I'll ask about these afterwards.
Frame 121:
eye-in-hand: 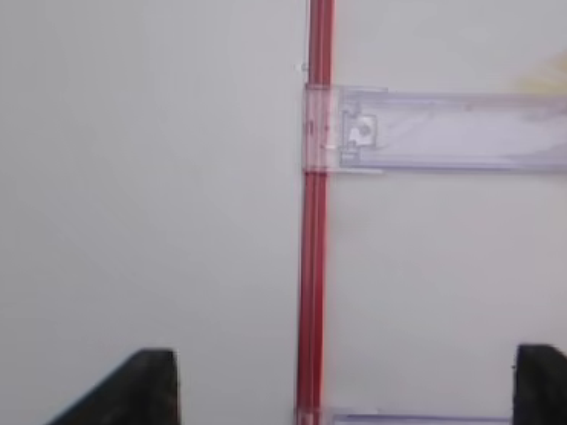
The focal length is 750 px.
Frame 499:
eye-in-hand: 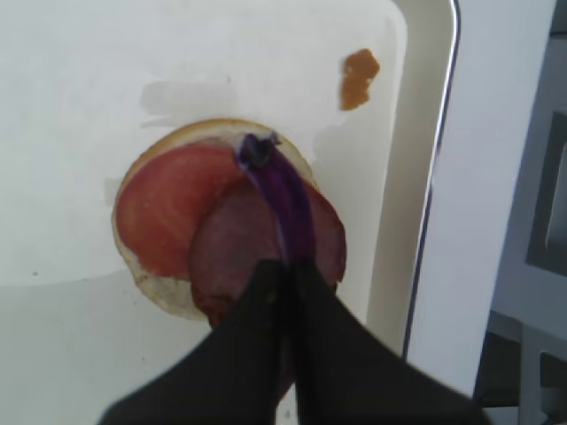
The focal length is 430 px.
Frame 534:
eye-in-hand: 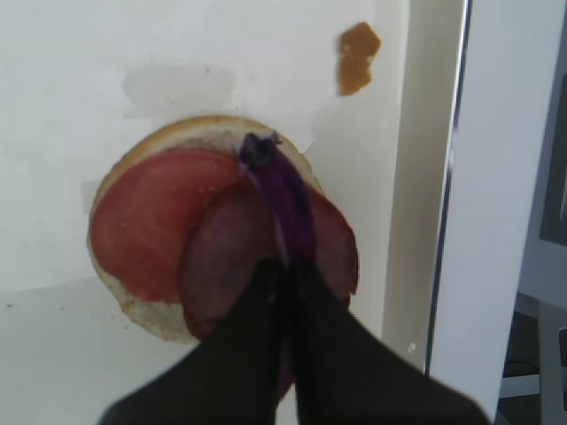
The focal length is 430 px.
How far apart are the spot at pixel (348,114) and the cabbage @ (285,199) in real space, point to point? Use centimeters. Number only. 6.2
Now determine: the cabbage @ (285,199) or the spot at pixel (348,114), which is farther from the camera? spot at pixel (348,114)
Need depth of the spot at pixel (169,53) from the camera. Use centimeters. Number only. 15.2
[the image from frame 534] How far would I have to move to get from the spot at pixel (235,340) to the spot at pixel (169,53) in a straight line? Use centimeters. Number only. 11.1
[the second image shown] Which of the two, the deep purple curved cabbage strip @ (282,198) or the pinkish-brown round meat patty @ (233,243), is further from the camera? pinkish-brown round meat patty
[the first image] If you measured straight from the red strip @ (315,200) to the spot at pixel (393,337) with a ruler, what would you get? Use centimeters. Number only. 6.8
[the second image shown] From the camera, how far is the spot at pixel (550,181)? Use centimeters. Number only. 41.1
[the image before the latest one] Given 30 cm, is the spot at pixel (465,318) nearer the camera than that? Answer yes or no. yes
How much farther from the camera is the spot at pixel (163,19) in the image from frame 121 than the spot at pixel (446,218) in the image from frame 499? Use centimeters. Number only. 13.0
